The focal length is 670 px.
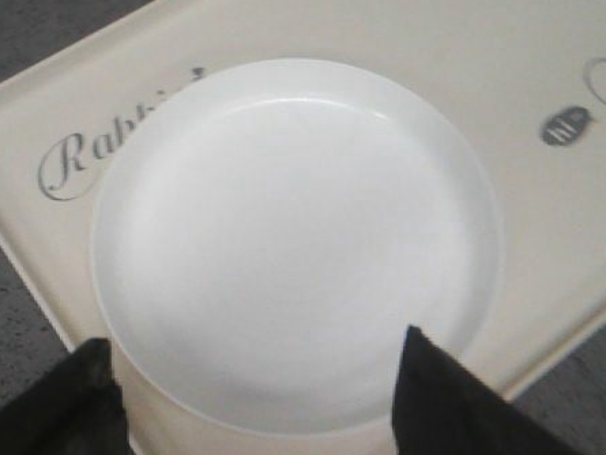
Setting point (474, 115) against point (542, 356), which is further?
point (474, 115)

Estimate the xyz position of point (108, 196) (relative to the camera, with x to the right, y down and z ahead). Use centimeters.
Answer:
(-8.8, -1.4, 29.8)

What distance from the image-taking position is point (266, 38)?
36.0 centimetres

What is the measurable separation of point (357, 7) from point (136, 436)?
0.252 metres

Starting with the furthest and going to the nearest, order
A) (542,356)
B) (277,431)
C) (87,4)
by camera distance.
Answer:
(87,4) > (542,356) > (277,431)

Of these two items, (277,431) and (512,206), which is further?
(512,206)

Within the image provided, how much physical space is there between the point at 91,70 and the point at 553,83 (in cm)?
24.3

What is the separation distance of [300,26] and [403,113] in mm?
80

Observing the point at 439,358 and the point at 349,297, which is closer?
the point at 439,358

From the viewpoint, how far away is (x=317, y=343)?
297 mm

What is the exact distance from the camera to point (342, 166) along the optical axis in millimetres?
331

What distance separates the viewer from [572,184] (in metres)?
0.342

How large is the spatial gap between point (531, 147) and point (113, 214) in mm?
211

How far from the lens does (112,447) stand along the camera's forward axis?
102 mm

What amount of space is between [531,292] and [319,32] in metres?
0.174

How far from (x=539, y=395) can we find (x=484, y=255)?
6.6 centimetres

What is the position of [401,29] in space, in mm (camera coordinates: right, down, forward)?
(53, -108, 371)

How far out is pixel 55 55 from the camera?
0.332 metres

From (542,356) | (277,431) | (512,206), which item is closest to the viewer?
(277,431)

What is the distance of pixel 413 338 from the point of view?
117 millimetres

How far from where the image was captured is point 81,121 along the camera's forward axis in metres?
0.332

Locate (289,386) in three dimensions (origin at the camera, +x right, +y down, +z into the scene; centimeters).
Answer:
(-0.6, 6.9, 28.9)

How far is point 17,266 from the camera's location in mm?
288
